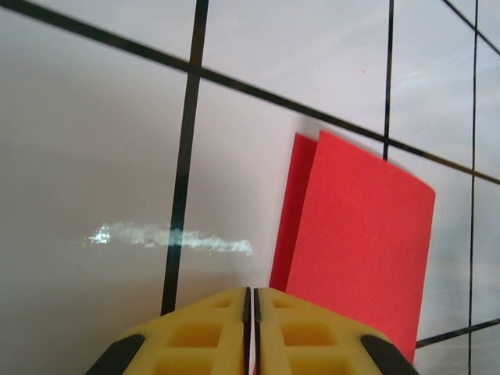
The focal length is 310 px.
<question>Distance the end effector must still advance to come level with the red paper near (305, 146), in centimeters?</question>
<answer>4.4 centimeters</answer>
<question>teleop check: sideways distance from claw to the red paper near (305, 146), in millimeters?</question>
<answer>right by 20 millimeters</answer>
